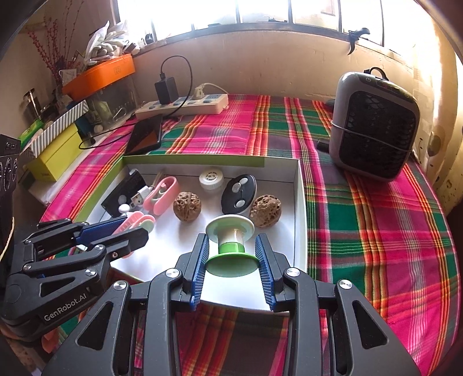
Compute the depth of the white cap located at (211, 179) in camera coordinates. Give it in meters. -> Estimated at 0.191 m.
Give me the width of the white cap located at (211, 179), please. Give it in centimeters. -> Looks like 2.6 cm.
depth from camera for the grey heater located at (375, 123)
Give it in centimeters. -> I'd estimate 13.7 cm.
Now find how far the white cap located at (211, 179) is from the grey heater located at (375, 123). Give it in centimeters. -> ~20.1 cm
